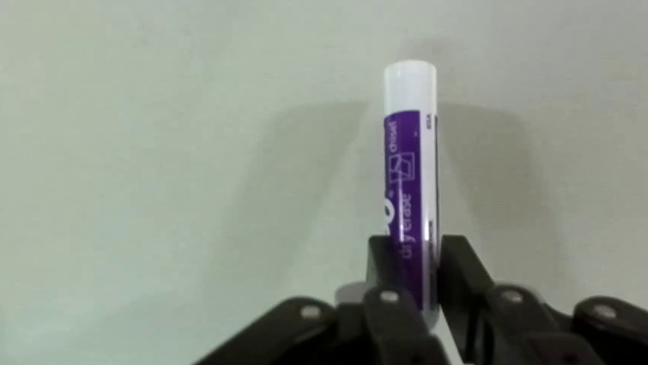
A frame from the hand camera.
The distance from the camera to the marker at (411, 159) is 16.5 cm.
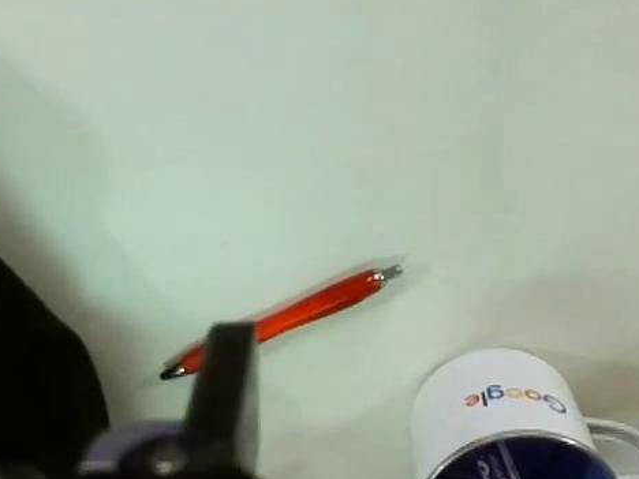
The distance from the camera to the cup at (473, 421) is 45.2 cm.
